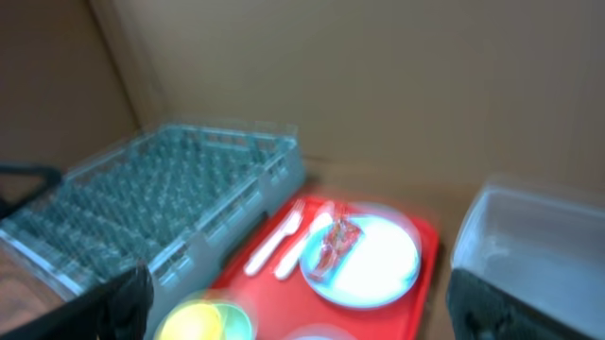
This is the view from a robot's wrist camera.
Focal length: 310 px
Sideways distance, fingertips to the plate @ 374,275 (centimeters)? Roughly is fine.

11 centimeters right.

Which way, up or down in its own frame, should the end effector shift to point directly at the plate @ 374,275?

Down.

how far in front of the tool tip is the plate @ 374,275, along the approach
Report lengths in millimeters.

288 millimeters.

